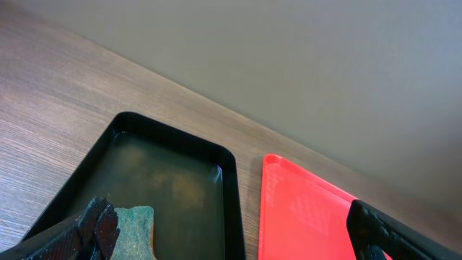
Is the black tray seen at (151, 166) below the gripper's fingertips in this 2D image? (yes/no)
No.
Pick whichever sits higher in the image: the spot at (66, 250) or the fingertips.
The fingertips.
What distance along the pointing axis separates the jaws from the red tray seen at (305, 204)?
Around 25.8 cm.
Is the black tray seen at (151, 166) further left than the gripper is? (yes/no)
Yes.
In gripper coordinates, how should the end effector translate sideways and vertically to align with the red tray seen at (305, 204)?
13.7 cm to the right; 24.1 cm down.
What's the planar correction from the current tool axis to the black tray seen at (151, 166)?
11.1 cm to the left; 11.6 cm down.
